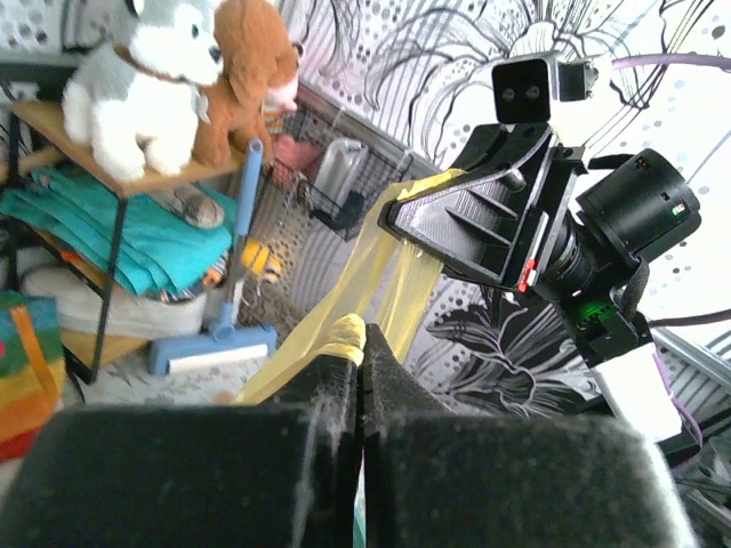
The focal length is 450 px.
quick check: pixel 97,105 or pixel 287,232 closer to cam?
Pixel 97,105
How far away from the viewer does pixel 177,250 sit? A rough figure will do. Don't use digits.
Sixty-three centimetres
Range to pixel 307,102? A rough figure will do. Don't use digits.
Eighty-seven centimetres
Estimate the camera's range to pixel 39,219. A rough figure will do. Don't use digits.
Sixty-one centimetres
